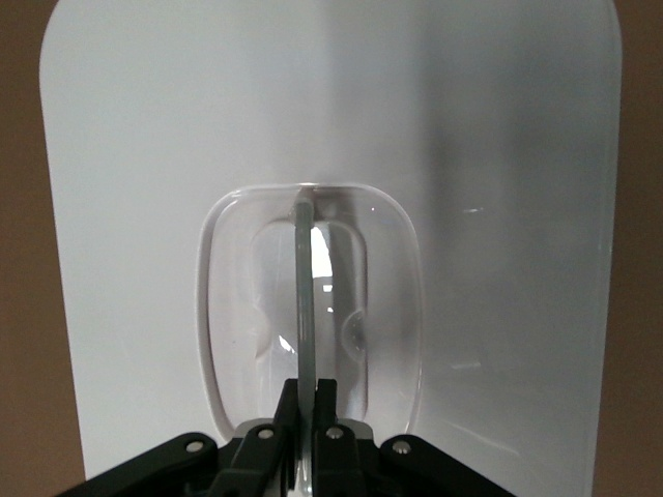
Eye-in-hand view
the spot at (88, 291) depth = 280 millimeters
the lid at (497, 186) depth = 216 millimeters
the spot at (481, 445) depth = 229 millimeters
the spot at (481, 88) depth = 209 millimeters
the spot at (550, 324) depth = 221 millimeters
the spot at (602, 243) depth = 212 millimeters
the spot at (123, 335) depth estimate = 281 millimeters
